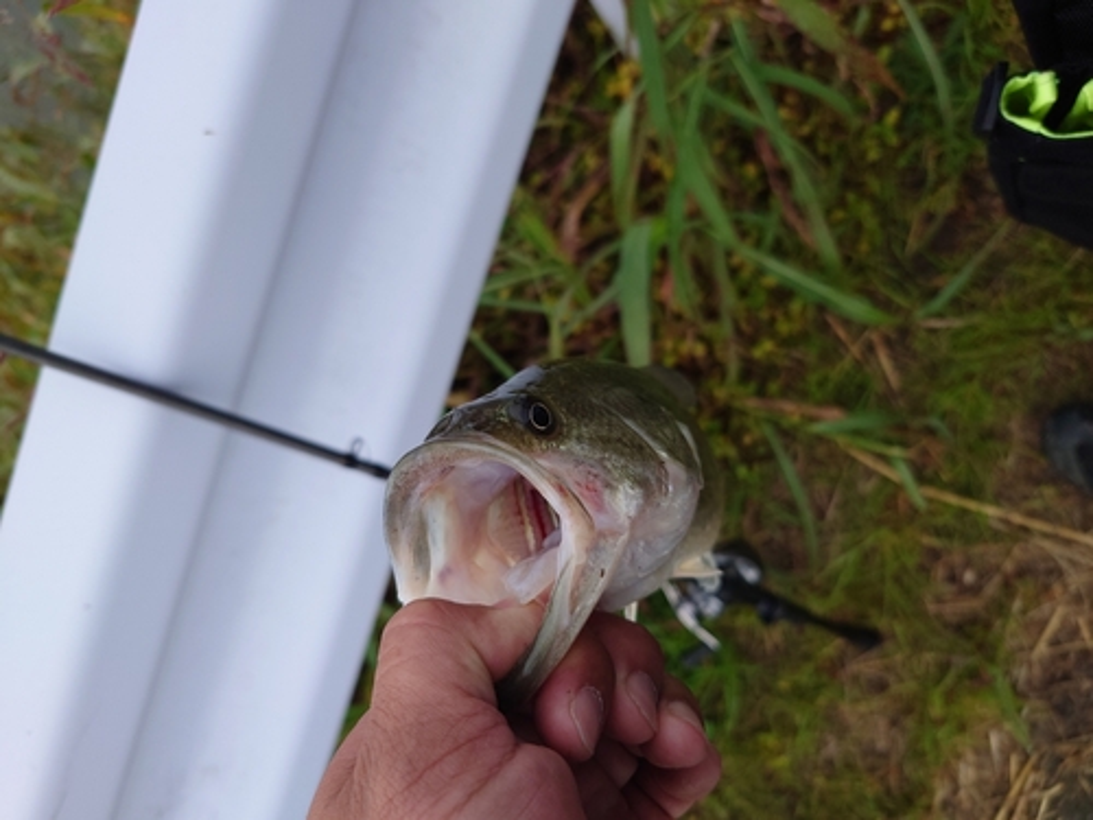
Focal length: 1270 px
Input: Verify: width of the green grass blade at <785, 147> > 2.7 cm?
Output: No
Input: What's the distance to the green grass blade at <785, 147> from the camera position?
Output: Approximately 95 cm.
